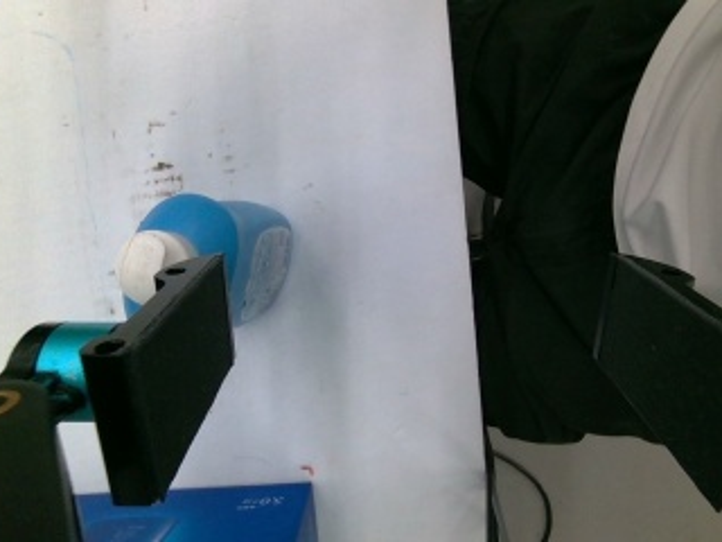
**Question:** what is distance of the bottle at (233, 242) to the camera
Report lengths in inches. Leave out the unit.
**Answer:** 9.3

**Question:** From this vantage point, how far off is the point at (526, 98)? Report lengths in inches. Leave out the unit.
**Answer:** 16.1

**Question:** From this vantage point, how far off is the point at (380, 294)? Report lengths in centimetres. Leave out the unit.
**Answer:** 39.7

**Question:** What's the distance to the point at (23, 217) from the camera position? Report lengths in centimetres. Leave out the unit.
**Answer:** 40.5

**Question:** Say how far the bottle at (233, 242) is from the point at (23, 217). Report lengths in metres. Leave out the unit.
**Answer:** 0.275

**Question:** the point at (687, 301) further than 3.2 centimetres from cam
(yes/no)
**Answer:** Yes

